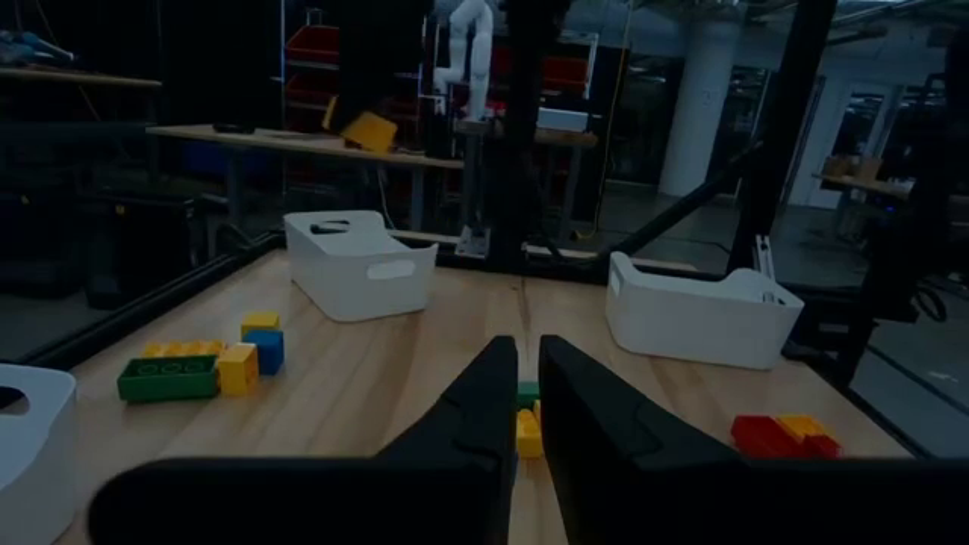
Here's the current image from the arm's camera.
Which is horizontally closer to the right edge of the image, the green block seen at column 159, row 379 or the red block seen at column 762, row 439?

the red block

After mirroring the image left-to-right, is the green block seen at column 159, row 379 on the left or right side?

right

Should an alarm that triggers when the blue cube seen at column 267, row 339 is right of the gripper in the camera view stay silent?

yes

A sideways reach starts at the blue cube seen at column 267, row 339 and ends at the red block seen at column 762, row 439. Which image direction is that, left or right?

right

